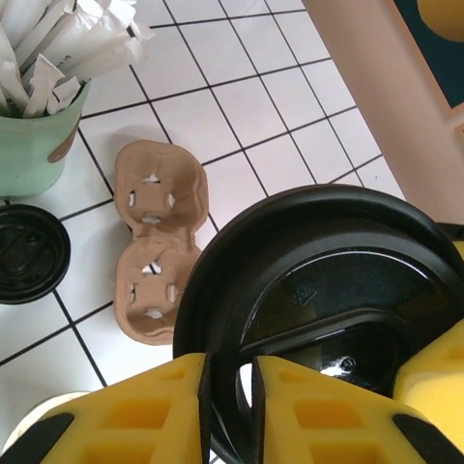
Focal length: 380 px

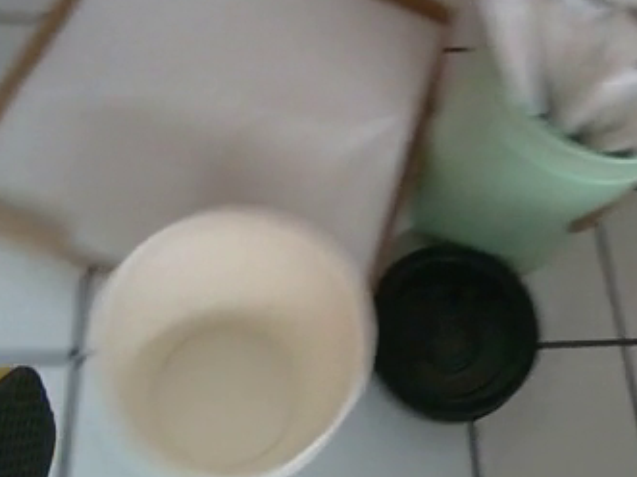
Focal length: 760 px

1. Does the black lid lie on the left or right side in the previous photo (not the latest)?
right
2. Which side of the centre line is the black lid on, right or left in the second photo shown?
right
